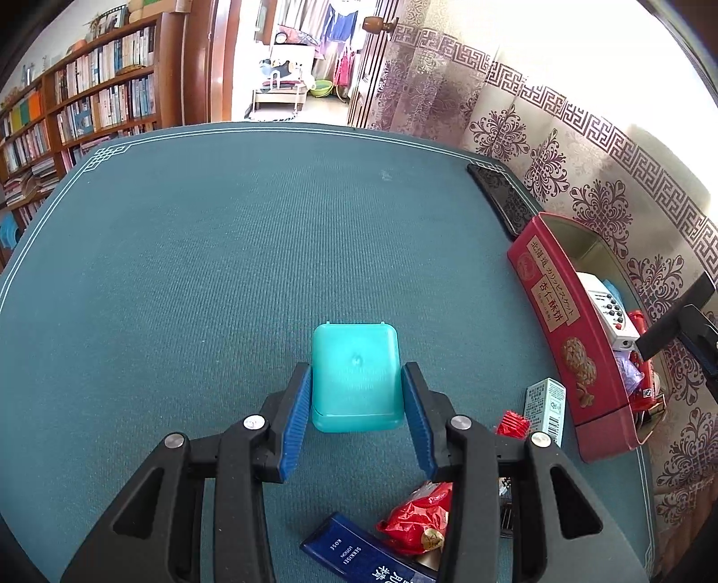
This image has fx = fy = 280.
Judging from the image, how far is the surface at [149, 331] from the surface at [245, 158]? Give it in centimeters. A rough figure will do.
around 22 centimeters
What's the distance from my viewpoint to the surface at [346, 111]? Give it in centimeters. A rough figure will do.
around 291 centimeters
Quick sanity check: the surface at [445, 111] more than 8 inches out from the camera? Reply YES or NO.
YES
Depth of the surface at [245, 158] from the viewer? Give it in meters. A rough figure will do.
around 0.27 meters
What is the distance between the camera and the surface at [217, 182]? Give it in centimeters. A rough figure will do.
around 24 centimeters
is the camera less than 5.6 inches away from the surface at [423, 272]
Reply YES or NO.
NO
